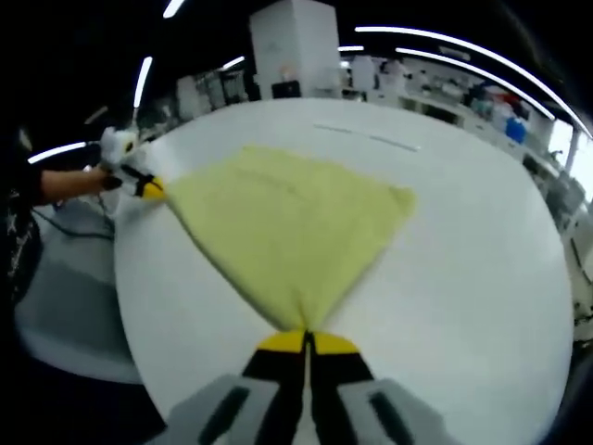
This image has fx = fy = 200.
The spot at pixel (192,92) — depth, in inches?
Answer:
It's about 131 inches away.
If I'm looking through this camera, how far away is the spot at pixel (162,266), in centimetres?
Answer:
Roughly 19 centimetres.
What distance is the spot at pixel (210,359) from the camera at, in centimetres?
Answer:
Estimated at 12 centimetres.
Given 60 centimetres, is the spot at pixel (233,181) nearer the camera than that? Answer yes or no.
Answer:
yes
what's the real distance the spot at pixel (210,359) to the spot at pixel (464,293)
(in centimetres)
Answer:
Roughly 23 centimetres in a straight line.
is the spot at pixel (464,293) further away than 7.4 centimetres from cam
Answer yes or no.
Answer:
yes
